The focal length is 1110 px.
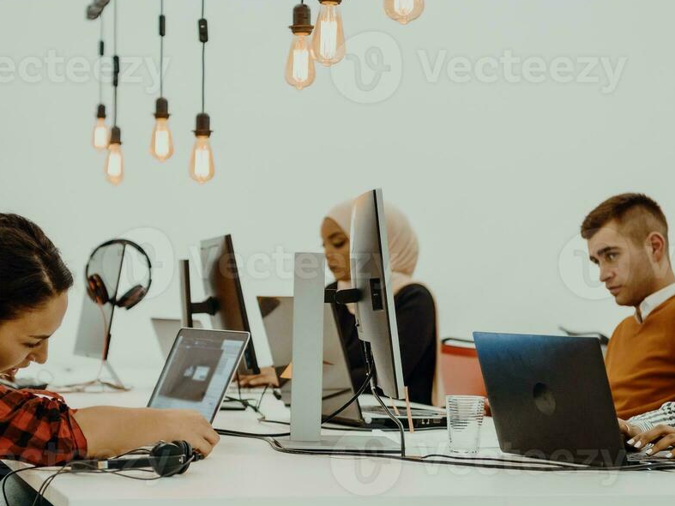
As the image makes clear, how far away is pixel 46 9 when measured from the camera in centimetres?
516

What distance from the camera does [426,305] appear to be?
10.4ft

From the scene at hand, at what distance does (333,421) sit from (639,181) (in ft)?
11.1

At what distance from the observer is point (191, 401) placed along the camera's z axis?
2279 millimetres

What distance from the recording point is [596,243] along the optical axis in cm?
285

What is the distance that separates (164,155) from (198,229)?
83 cm

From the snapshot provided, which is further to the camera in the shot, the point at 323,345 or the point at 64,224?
the point at 64,224

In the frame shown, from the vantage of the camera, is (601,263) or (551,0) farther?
(551,0)

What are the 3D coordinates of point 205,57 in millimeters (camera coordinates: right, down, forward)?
(-620, -916, 5275)

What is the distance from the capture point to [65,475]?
167cm

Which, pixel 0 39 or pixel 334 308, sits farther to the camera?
pixel 0 39

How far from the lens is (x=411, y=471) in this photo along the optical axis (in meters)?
1.79

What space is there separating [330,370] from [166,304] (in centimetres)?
284

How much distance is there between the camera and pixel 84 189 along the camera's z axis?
5146 millimetres

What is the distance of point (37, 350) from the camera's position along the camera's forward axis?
76.5 inches

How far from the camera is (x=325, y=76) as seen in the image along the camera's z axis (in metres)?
5.31

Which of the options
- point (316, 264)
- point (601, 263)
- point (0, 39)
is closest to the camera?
point (316, 264)

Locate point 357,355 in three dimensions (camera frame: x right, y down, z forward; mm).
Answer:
(56, 291, 3148)

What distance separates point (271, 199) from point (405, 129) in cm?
72

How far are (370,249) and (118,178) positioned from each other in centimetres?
287

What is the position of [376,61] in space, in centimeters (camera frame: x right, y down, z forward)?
(19, -92, 535)

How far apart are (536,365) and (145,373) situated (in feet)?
9.03

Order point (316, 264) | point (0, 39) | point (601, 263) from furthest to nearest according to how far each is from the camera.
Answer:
1. point (0, 39)
2. point (601, 263)
3. point (316, 264)
